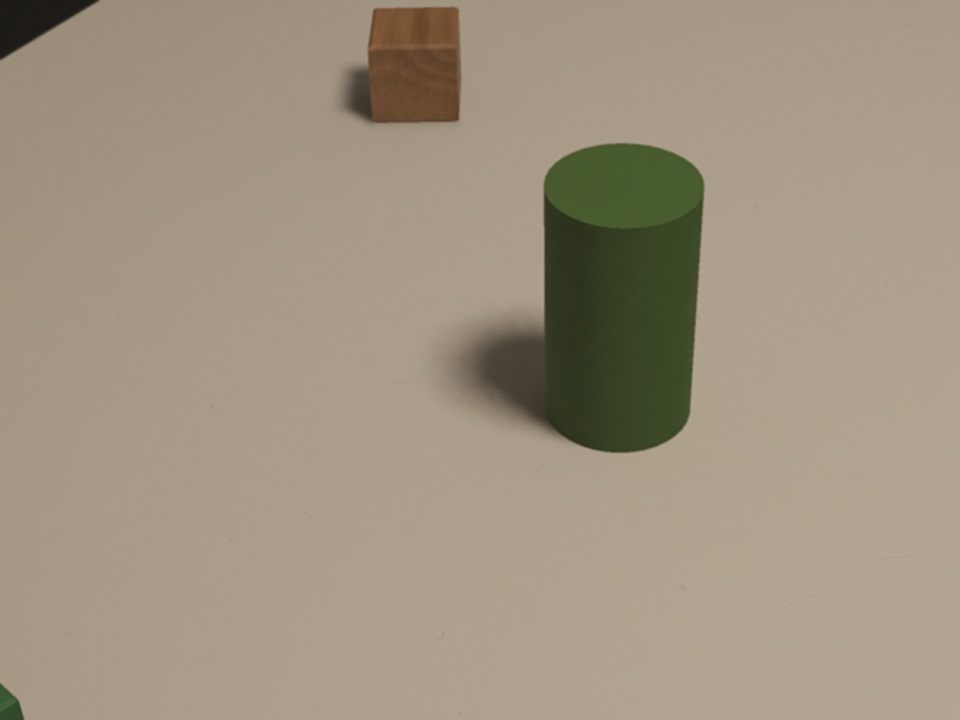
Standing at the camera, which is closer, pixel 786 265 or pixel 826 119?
pixel 786 265

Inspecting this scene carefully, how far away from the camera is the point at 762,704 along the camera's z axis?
0.441 metres

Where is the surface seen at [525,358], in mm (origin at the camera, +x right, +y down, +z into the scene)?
(15, -1, 560)

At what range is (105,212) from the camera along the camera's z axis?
2.092 feet

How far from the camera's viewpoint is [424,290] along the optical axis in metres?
0.592

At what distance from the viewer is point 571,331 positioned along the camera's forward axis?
0.500 meters

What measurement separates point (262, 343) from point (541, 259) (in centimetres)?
10.6

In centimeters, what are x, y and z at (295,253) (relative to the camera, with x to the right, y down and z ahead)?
(-6.7, -3.8, 61.2)

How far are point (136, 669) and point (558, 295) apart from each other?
0.160 m

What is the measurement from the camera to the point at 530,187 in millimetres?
643

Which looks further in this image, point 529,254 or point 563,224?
point 529,254

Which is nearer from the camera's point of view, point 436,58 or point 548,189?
point 548,189

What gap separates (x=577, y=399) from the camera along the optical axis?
0.514 meters

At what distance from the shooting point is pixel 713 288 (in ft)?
1.930

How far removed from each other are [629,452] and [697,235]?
0.074 m

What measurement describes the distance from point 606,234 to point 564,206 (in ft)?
0.052

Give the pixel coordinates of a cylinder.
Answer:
[620, 294]

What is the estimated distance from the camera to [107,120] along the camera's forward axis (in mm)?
693
